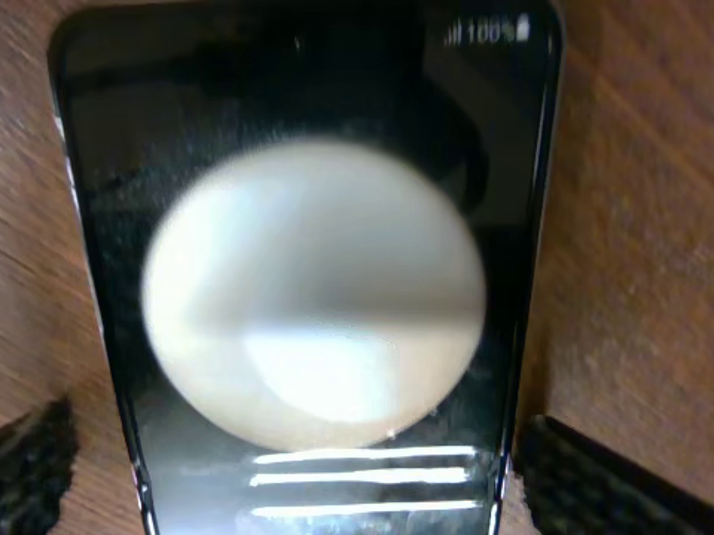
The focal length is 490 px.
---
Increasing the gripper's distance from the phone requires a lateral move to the right.
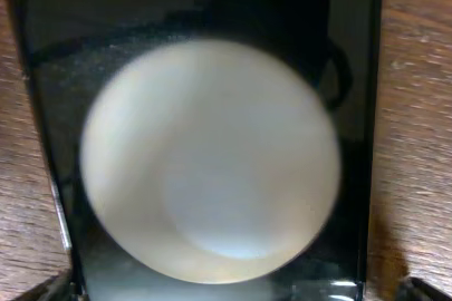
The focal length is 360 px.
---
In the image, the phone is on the left.
